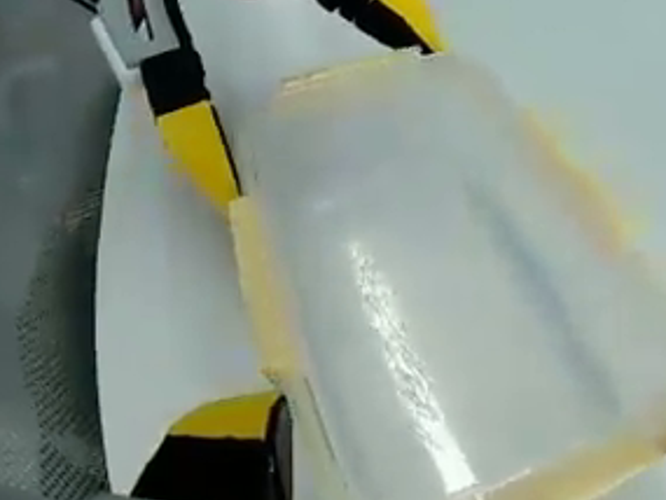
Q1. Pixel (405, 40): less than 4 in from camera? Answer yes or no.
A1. No.

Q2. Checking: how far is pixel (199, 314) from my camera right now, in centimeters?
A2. Close to 22.8 cm.

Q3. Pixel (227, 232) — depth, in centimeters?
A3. I'd estimate 25.4 cm.

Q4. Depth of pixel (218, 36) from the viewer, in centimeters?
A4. 37.8 cm.

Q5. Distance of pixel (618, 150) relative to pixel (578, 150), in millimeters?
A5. Around 24 mm.

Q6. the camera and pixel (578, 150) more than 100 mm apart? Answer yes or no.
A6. Yes.

